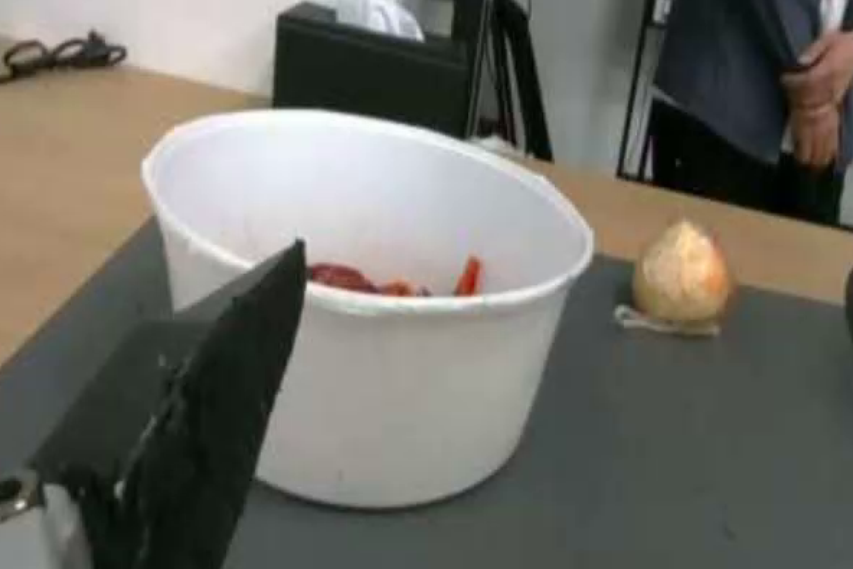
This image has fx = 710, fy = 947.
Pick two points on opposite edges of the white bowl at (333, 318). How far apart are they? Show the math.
Physical size ≈ 22.1 cm
Edges: (281, 488), (393, 124)
Size in pixels = √((393 − 281)² + (488 − 124)²) = 381 px
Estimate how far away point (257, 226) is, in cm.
42.5
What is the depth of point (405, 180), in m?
0.48
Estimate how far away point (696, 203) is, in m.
0.90
